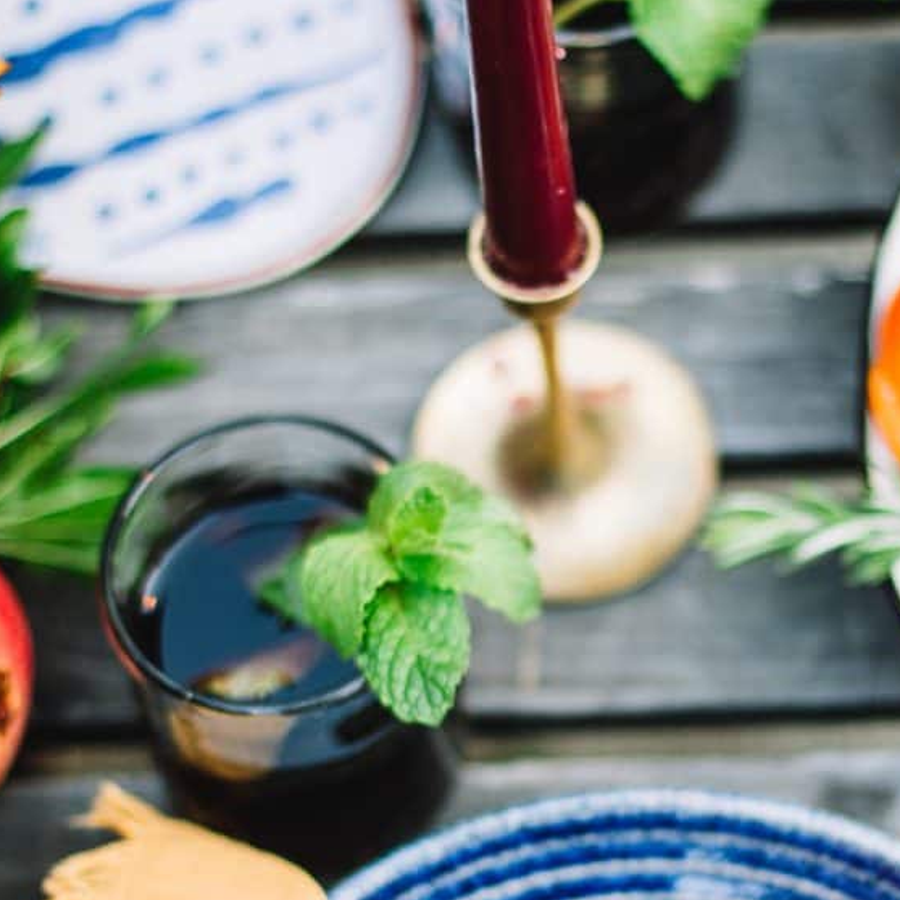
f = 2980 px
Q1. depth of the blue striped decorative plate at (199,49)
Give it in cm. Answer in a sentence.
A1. The blue striped decorative plate at (199,49) is at a depth of 88.0 cm.

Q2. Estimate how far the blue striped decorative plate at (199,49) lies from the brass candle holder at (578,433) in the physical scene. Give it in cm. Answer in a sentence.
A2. As the crow flies, the brass candle holder at (578,433) to the blue striped decorative plate at (199,49) is 16.9 cm.

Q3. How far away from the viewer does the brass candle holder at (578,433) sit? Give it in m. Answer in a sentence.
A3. In this image, the depth of the brass candle holder at (578,433) is roughly 0.831 m.

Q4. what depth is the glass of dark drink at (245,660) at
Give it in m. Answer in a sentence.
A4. The estimated depth of the glass of dark drink at (245,660) from the camera is 0.768 m.

